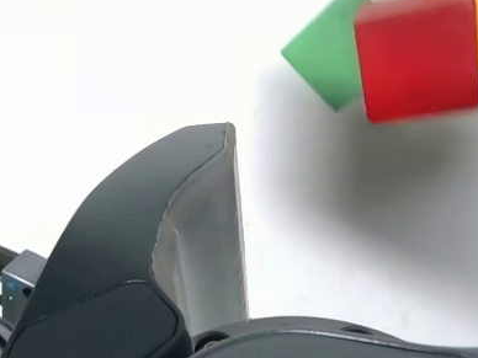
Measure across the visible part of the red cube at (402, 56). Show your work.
Physical span ≈ 3.9 cm
Opposite edges: (360, 63), (477, 46)
Span in pixels = sqrt((477 - 360)^2 + (63 - 46)^2) = 118 px
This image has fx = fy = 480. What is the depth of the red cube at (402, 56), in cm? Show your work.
Distance = focal length * physical span / span in pixels = 480 * 3.9 / 118 = 15.9 cm
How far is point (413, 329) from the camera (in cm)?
32.2
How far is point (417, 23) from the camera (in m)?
0.166
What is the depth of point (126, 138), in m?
0.321
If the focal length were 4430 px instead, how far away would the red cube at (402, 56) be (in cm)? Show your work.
Distance = focal length * physical span / span in pixels = 4430 * 3.9 / 118 = 146.4 cm
